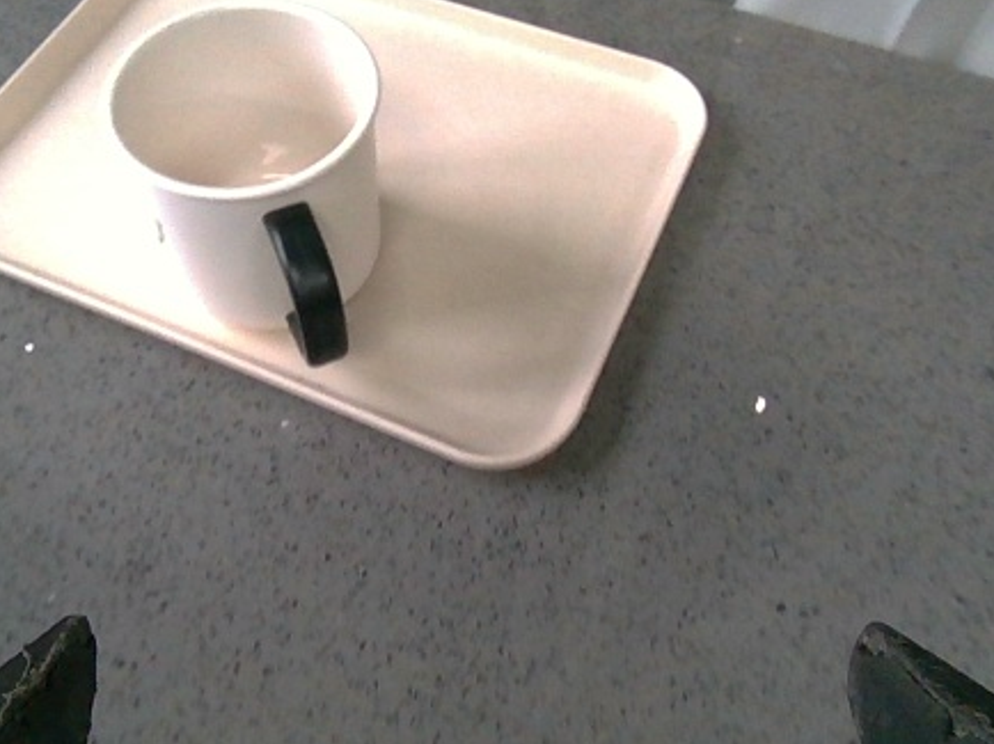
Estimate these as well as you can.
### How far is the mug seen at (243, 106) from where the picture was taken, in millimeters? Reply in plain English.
The mug seen at (243, 106) appears at a camera distance of 364 mm.

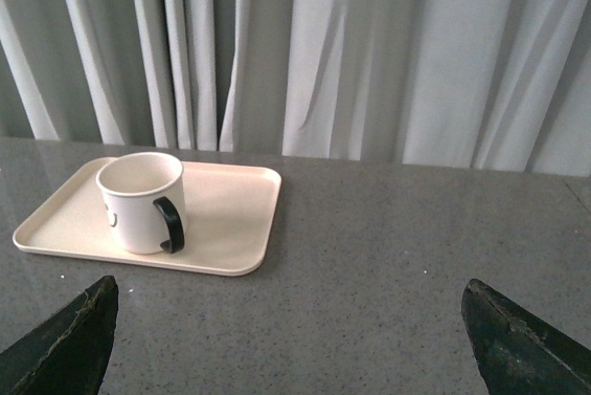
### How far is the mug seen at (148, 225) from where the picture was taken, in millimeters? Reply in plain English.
The mug seen at (148, 225) appears at a camera distance of 445 mm.

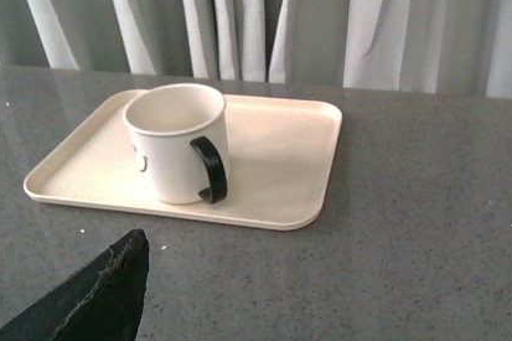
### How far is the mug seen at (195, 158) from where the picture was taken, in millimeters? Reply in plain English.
The mug seen at (195, 158) appears at a camera distance of 439 mm.

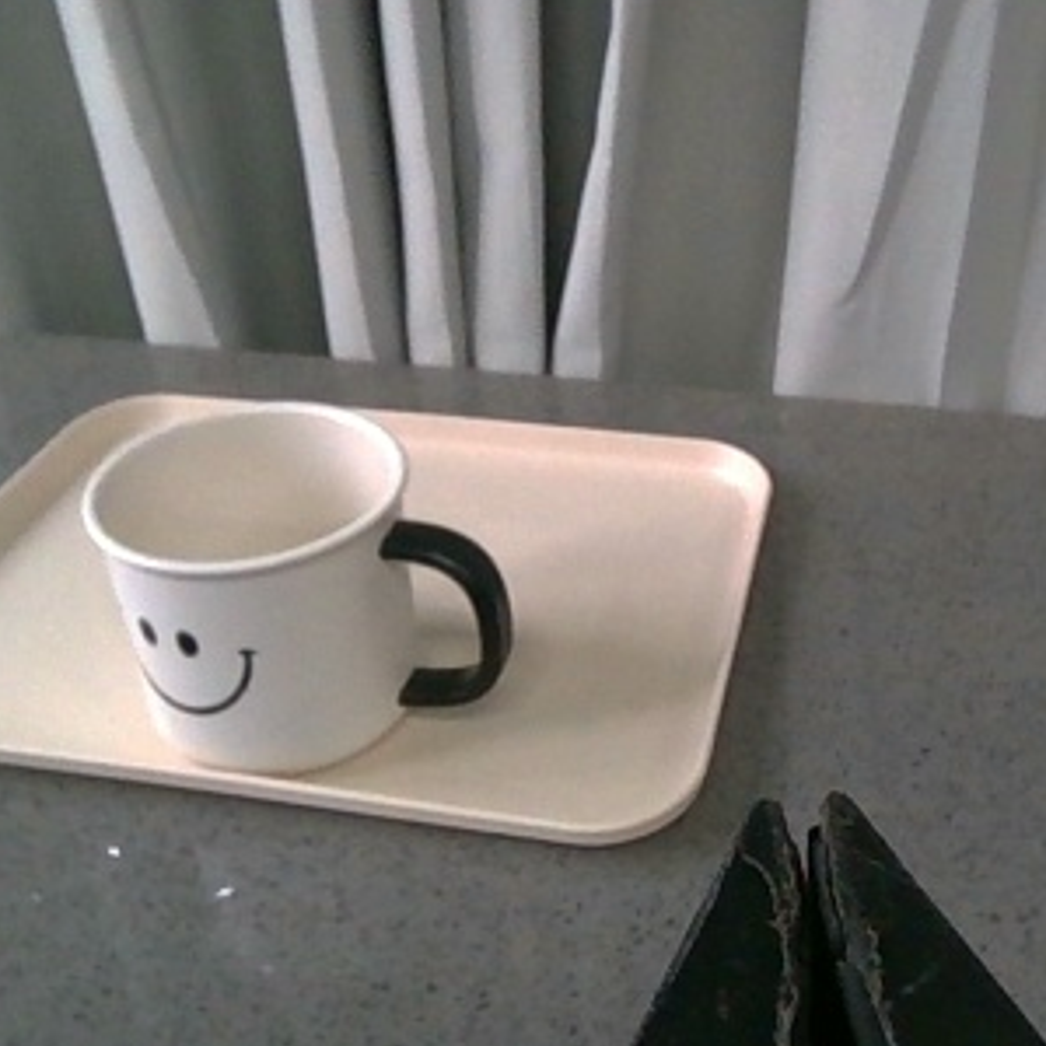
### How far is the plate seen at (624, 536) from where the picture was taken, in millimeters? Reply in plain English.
The plate seen at (624, 536) appears at a camera distance of 554 mm.

